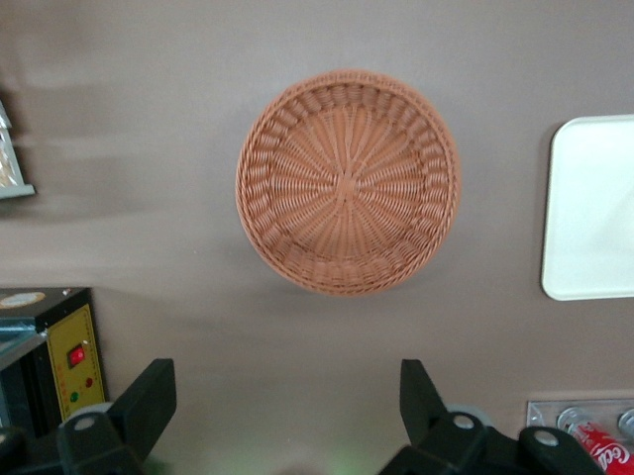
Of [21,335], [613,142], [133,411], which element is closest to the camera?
[133,411]

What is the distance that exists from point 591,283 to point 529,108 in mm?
280

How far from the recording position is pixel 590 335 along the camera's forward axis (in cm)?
59.8

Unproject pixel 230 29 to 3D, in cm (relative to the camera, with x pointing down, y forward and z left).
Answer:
(-28.5, 50.9, 11.9)

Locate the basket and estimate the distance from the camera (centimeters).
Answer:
[347,180], 53.8 centimeters

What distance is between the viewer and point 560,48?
508mm

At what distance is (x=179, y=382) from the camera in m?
0.625

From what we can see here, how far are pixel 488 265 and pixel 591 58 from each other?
1.009ft

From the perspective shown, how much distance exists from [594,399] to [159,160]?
30.53 inches

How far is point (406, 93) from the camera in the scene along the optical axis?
475 mm

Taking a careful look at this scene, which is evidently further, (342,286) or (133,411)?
(342,286)

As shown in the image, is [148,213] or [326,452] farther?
[326,452]

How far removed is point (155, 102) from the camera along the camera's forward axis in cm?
53.0

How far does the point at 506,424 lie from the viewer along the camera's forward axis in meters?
0.634

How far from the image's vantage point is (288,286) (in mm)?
587

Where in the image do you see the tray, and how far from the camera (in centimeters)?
[593, 218], 55.5 centimeters

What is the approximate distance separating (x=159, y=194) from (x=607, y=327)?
71.1 centimetres

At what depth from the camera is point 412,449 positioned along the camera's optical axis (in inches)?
3.43

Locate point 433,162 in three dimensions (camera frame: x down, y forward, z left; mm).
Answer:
(-108, 517, -153)
